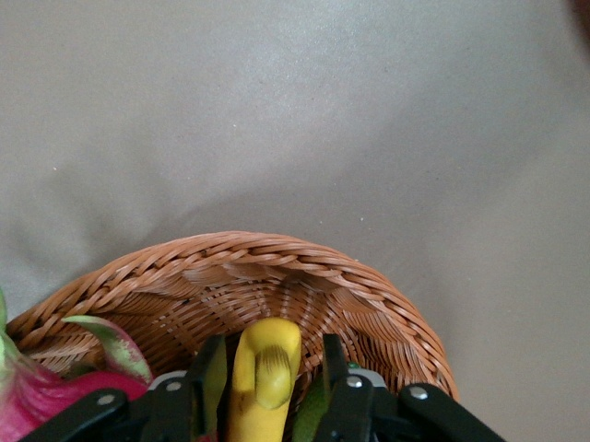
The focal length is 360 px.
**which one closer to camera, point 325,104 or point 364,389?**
Point 364,389.

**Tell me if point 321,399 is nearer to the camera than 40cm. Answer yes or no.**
Yes.

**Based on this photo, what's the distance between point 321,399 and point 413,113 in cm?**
Approx. 19.1cm.

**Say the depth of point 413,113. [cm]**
Approx. 24.2cm.

